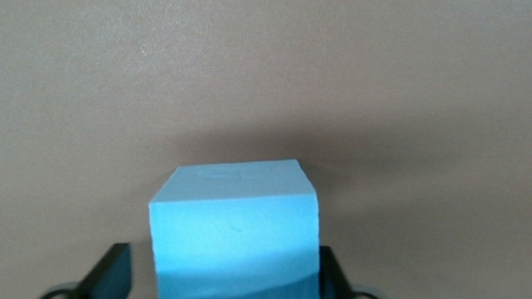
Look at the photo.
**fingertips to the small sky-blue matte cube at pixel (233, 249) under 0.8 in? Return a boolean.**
False

